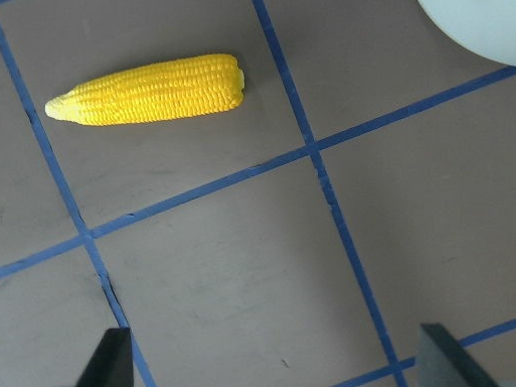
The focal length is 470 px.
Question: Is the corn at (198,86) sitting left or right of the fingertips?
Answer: To line up with the corn, the gripper must shift left.

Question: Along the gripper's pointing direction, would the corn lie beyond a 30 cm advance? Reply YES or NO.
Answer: NO

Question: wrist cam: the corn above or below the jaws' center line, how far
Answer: The end-effector-frame vertical offset from the gripper line to the corn comes out to 10.2 cm up.

